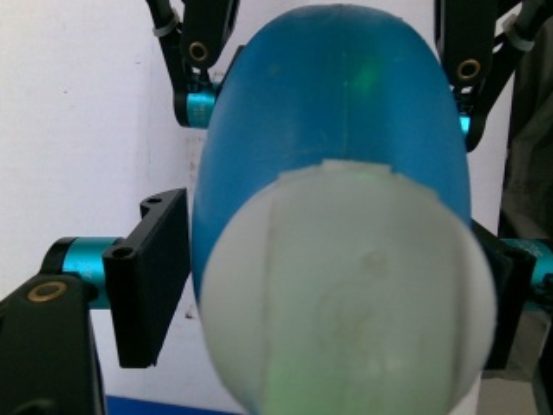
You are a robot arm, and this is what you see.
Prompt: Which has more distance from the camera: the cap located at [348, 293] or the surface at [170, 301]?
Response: The surface at [170, 301] is the more distant one.

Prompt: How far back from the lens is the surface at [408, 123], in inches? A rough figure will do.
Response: About 3 in from the camera.

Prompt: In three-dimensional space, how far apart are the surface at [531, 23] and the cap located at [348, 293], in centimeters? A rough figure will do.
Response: 8 cm

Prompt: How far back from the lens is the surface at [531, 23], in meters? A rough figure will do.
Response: Estimated at 0.09 m.

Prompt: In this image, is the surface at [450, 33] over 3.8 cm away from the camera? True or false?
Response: True.

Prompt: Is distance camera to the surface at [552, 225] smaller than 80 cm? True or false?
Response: True.

